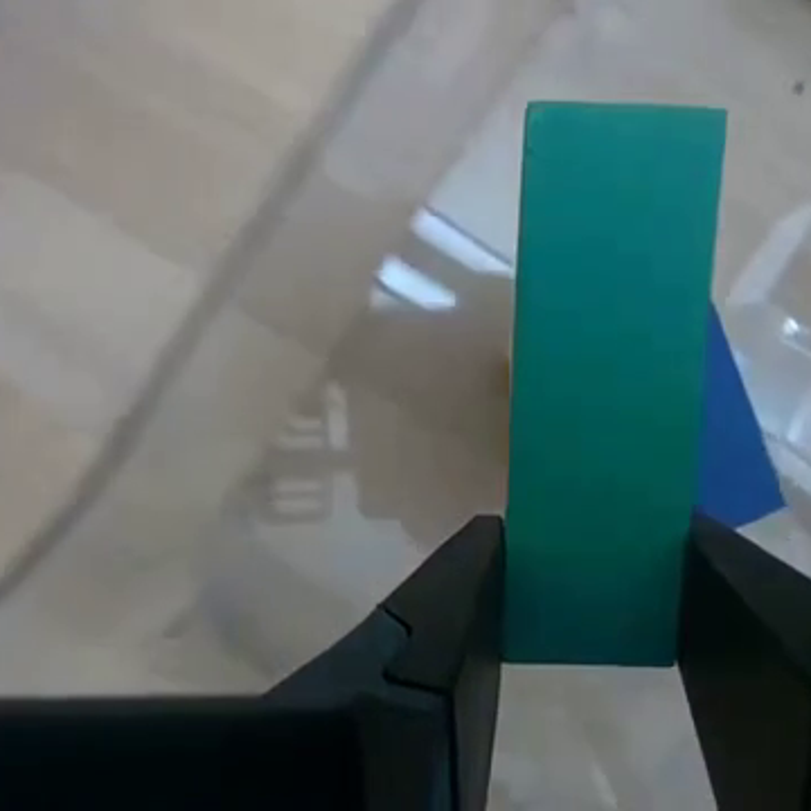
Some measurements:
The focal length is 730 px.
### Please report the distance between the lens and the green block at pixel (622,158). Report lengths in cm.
9.0 cm.

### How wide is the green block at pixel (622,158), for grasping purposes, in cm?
I'd put it at 2.4 cm.

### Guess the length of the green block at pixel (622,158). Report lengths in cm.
I'd guess 7.2 cm.

